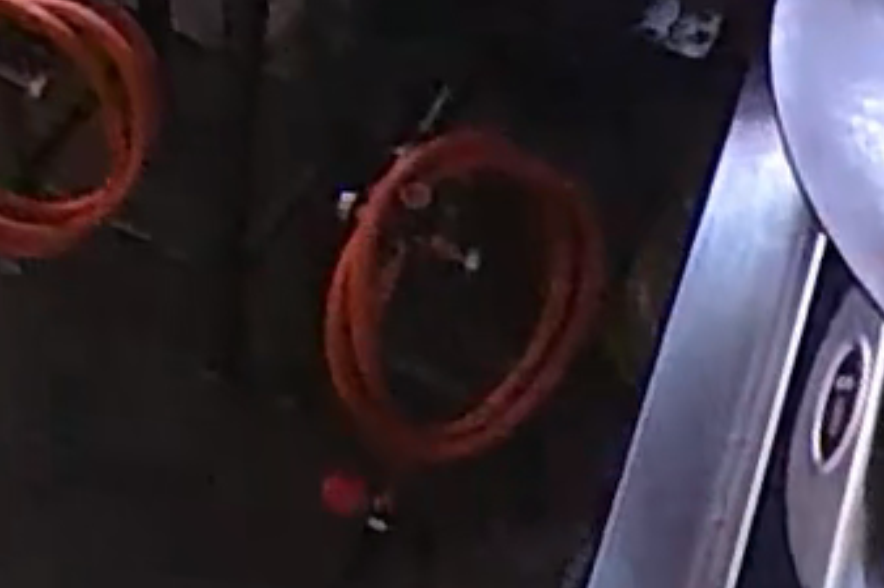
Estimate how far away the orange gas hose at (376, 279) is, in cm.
128.8
